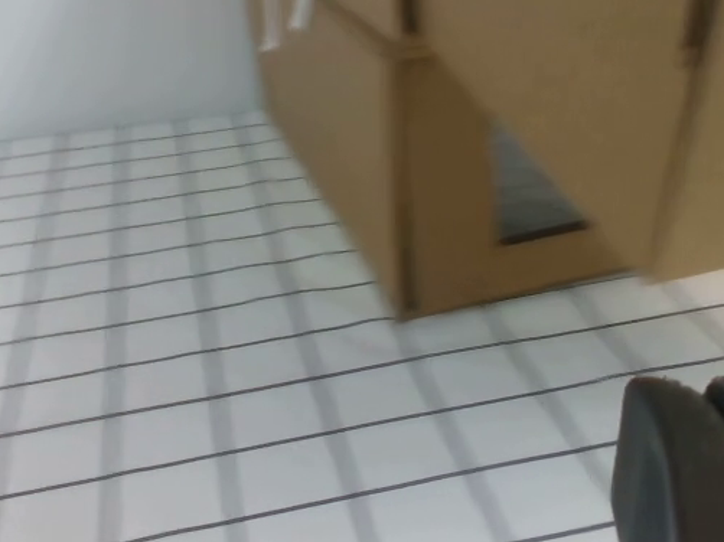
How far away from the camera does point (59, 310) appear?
482mm

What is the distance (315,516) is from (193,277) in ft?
0.675

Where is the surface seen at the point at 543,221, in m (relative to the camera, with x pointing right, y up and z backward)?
(0.093, 0.026, -0.453)

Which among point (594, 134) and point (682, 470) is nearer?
point (682, 470)

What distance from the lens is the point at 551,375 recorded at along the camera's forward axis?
0.407 metres

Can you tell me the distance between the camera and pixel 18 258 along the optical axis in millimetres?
537

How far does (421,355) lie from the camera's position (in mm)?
426

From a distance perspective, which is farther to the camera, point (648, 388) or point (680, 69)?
point (680, 69)

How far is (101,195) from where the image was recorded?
0.613m

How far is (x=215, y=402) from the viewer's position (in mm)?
403

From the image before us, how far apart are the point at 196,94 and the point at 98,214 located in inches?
7.36

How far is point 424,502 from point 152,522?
106 millimetres

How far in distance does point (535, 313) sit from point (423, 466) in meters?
0.127

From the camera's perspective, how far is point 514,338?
43.4 cm

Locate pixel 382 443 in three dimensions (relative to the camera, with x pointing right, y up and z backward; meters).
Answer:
(0.009, -0.073, -0.373)

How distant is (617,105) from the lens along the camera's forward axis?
0.797ft

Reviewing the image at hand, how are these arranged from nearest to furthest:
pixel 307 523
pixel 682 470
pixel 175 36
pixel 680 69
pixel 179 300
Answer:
1. pixel 682 470
2. pixel 680 69
3. pixel 307 523
4. pixel 179 300
5. pixel 175 36

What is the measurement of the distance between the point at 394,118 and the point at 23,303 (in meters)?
0.240

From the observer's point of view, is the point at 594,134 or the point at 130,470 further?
the point at 130,470

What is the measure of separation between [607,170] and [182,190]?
1.338ft

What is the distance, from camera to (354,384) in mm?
409

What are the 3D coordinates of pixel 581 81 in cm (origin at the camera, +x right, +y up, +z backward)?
(6.5, 5.6, -25.9)

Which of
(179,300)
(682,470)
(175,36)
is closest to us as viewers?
(682,470)
